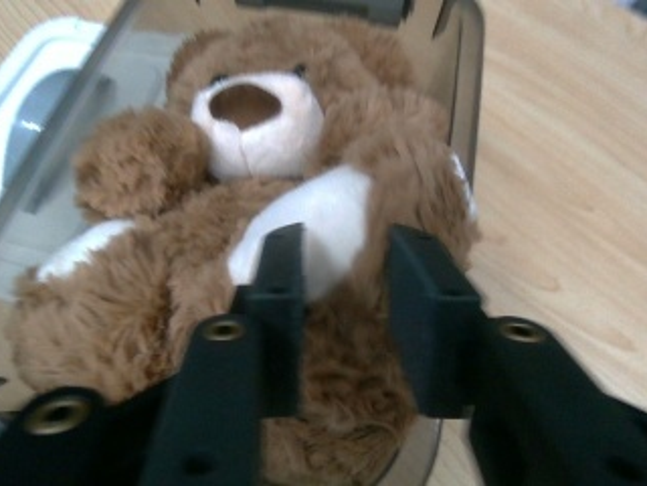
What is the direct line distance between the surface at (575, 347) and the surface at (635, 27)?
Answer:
28.3 cm
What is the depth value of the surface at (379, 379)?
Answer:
11.3 cm
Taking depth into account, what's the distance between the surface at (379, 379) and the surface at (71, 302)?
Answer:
10.1 cm
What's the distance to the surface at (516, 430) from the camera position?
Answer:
6.0 cm
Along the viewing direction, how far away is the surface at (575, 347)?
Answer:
26.2 cm
